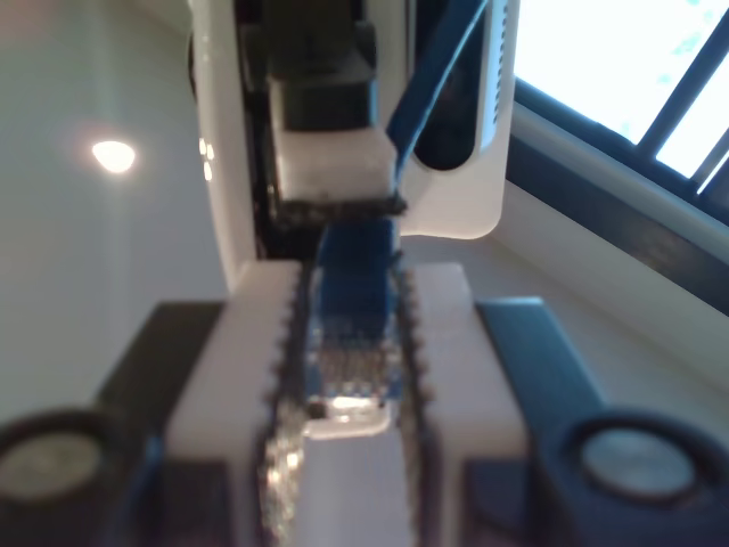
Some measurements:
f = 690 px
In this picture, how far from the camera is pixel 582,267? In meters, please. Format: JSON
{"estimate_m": 2.69}
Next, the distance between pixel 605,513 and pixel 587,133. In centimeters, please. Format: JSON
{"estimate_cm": 280}
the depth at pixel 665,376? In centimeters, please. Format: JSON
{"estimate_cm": 267}
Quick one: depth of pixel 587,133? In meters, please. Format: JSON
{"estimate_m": 2.67}
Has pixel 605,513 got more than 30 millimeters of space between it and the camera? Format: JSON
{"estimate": true}
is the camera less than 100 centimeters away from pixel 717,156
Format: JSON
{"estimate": false}
